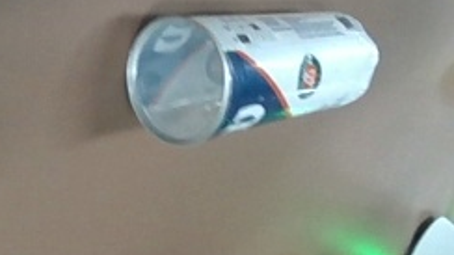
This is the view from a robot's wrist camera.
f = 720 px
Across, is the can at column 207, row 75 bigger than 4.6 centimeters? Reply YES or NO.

YES.

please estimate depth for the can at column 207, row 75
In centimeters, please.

Roughly 41.6 centimeters.

